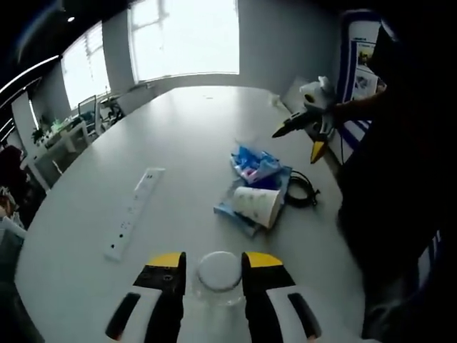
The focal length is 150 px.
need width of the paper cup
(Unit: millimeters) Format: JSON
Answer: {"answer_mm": 61}
